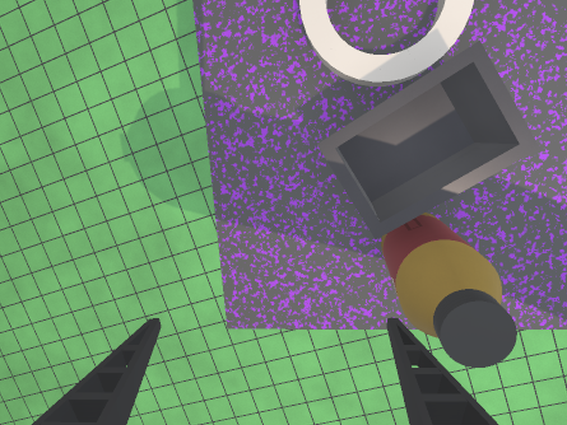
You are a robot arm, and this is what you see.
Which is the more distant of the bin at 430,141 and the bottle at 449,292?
bin
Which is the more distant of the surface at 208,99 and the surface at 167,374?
surface at 167,374
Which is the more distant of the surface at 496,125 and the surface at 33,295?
surface at 33,295
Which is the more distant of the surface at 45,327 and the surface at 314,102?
surface at 45,327
